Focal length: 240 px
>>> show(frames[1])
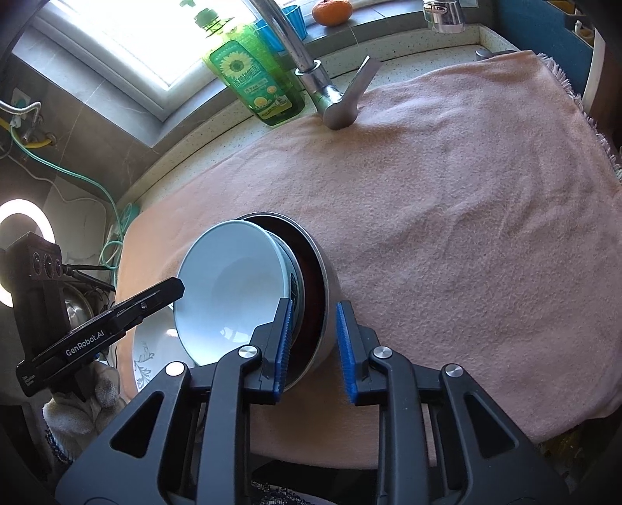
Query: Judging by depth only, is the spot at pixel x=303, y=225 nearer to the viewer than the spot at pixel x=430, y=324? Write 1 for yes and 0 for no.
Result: 0
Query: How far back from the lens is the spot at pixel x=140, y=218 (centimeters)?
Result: Close to 47.0 cm.
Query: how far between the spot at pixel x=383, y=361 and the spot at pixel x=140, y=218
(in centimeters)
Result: That's roughly 60.3 cm.
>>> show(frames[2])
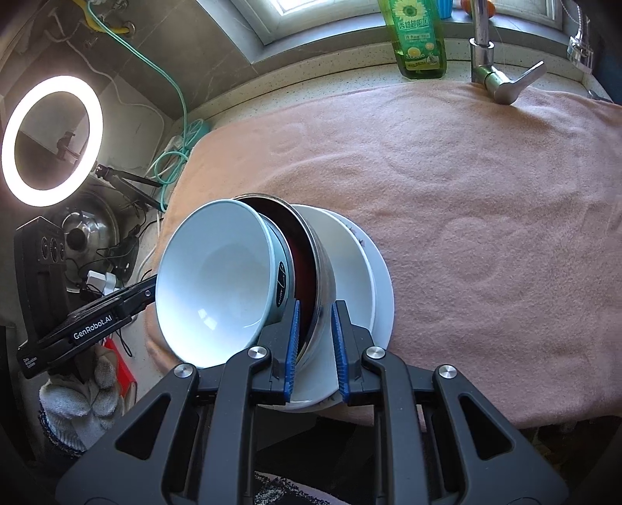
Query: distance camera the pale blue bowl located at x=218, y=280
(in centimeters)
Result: The pale blue bowl located at x=218, y=280 sits about 16.7 cm away.
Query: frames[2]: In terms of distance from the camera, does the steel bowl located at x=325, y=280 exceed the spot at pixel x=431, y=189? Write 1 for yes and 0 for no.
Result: 0
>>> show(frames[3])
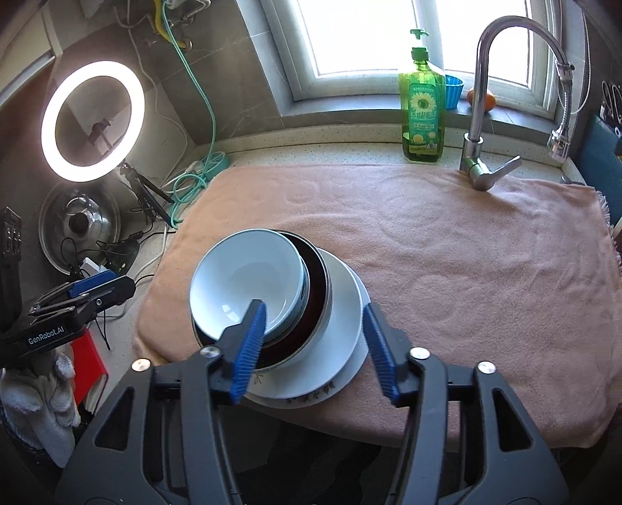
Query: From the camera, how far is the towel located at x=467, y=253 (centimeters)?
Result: Estimated at 28.0 cm.
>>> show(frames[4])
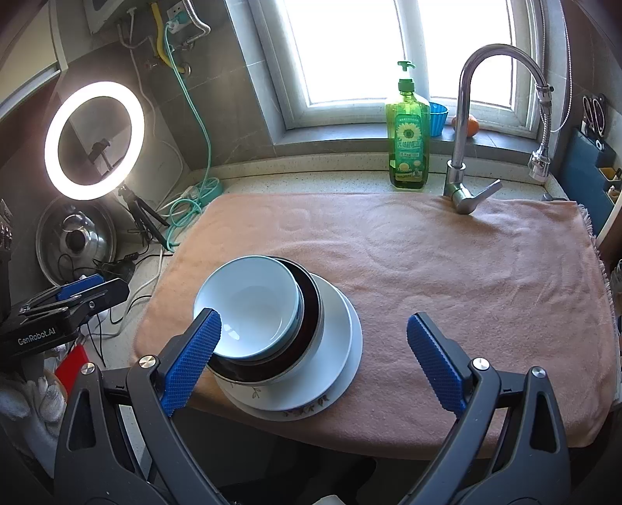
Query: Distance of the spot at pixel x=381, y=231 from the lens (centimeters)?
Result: Around 39.5 cm.
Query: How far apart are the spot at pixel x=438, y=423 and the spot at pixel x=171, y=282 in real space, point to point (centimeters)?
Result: About 50.8 cm apart.
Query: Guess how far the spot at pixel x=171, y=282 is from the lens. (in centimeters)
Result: 42.3 cm from the camera.
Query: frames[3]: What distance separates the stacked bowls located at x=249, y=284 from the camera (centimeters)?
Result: That's 22.7 cm.
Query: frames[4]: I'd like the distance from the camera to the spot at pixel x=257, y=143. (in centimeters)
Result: 61.8 cm from the camera.
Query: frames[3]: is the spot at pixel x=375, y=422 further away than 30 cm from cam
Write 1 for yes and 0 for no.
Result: 0
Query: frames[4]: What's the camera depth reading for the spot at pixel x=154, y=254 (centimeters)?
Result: About 55.1 cm from the camera.
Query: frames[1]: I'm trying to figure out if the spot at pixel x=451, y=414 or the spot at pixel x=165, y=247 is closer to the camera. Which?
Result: It's the spot at pixel x=451, y=414.
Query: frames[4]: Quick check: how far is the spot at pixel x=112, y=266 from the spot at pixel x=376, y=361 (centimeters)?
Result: Somewhere around 72.9 cm.
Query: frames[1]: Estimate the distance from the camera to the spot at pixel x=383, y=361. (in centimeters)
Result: Roughly 7.4 cm.
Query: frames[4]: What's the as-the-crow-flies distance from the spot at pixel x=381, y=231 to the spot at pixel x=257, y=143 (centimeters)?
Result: About 43.6 cm, straight-line.
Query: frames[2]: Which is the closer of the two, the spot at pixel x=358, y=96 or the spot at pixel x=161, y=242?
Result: It looks like the spot at pixel x=358, y=96 is nearer.
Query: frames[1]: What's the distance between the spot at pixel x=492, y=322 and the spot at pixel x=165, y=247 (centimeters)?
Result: Approximately 46.5 cm.
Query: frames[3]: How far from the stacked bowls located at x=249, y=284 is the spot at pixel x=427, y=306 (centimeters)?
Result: The distance is about 20.6 cm.
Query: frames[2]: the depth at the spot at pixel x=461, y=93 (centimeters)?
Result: 23.3 cm, roughly.
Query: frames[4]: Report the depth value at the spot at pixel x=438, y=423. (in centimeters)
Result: Roughly 19.0 cm.
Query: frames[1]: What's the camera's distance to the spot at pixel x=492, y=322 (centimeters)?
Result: Depth: 14.5 cm.
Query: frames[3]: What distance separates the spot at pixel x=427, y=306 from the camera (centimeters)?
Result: The camera is 26.0 cm from the spot at pixel x=427, y=306.
